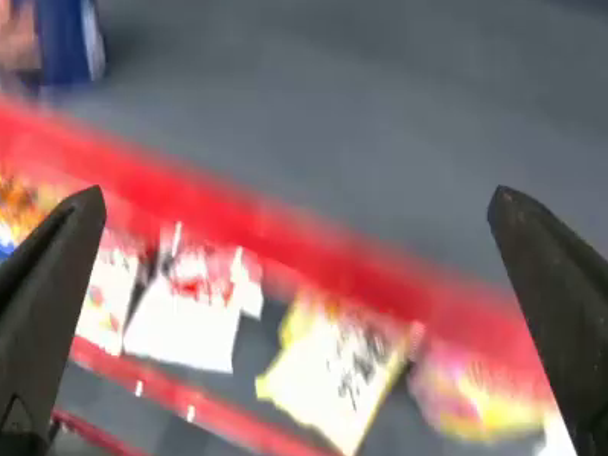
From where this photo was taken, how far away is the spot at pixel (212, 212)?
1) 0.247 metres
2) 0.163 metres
1)
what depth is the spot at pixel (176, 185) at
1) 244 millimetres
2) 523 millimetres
1)
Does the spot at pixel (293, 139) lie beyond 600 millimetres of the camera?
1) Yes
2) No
2)
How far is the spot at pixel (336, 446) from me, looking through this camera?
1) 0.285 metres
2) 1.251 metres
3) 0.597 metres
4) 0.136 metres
3)
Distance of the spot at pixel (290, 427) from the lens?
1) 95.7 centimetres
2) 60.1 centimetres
2)
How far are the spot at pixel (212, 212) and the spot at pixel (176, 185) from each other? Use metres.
0.022 metres.
